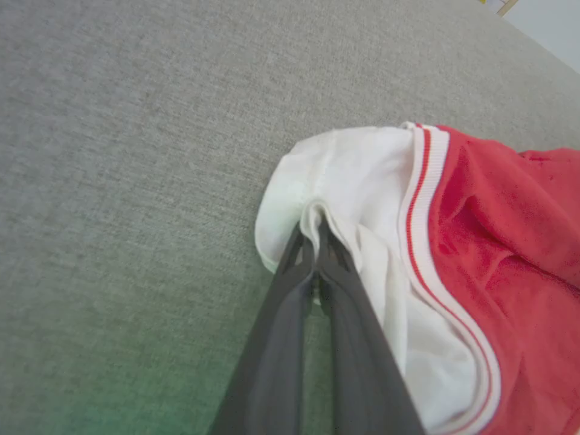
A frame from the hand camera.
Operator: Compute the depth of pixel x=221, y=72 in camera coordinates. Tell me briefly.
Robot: Around 122mm.
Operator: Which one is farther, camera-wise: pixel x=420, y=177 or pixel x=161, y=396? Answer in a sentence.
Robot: Pixel x=420, y=177 is the more distant one.
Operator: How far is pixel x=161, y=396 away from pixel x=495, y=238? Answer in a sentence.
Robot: It's about 147mm.
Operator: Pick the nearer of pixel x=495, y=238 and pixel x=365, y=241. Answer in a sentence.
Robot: Pixel x=365, y=241 is in front.
